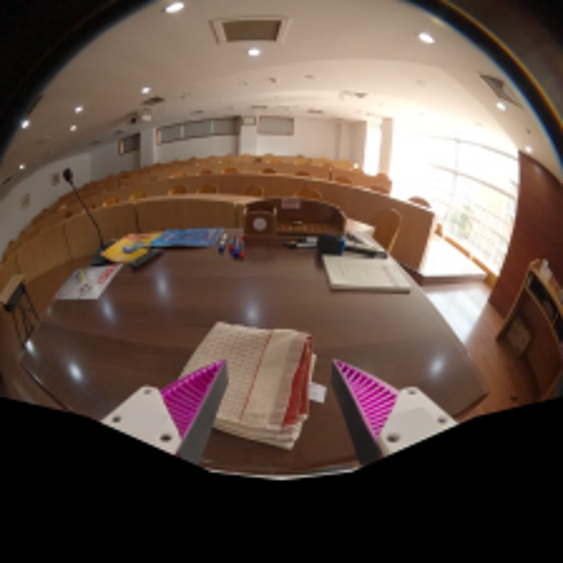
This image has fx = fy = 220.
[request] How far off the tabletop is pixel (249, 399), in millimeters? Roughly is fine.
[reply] 20 mm
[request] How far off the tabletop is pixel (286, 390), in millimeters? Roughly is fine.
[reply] 34 mm
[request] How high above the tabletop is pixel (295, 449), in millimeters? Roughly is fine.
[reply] 0 mm
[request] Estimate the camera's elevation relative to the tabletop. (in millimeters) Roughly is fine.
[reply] 319 mm
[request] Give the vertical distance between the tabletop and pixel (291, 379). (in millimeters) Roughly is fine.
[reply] 38 mm
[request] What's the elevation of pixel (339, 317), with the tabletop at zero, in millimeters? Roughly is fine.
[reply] 0 mm
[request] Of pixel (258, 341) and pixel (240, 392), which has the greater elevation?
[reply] pixel (258, 341)
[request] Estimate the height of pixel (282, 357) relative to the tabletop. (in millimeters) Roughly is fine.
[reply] 44 mm
